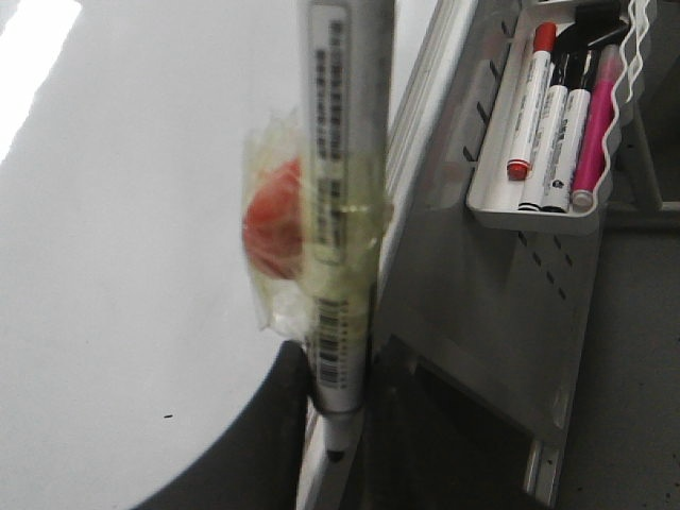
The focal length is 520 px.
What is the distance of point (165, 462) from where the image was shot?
0.184 m

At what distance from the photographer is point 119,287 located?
196 millimetres

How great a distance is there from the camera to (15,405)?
0.584 feet

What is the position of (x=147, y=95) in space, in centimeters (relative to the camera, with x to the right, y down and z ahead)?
(-8.0, -5.8, 22.0)

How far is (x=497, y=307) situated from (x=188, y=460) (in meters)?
0.304

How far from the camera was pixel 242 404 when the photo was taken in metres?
0.195

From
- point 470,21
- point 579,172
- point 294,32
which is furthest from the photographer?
point 579,172

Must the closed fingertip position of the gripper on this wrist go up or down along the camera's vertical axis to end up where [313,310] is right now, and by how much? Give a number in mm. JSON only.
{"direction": "up", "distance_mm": 18}

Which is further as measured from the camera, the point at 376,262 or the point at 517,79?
the point at 517,79

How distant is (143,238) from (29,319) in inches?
1.86

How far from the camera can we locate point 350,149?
0.086 m

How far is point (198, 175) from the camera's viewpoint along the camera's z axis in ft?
0.705

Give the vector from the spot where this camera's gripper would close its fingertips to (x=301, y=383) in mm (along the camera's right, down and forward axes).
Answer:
(-7, -6, -22)

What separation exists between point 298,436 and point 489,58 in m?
0.375

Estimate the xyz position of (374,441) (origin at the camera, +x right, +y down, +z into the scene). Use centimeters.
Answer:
(0.6, 3.8, 9.7)

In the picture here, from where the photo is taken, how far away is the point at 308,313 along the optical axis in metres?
0.106

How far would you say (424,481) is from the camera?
0.219ft

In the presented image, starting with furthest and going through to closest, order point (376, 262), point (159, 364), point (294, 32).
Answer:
1. point (294, 32)
2. point (159, 364)
3. point (376, 262)

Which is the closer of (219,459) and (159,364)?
(219,459)

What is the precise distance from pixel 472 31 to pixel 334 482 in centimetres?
22.0

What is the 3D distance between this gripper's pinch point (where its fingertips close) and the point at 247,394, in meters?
0.091

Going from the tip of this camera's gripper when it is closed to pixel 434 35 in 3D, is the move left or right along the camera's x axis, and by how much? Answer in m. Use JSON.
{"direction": "right", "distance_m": 0.046}

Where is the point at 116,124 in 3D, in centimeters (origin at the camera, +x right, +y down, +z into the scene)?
(-9.1, -4.4, 21.3)

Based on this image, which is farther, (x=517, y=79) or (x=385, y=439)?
(x=517, y=79)

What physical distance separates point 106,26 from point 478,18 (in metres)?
0.180

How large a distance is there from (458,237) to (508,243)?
0.314 feet

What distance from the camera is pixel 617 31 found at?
397mm
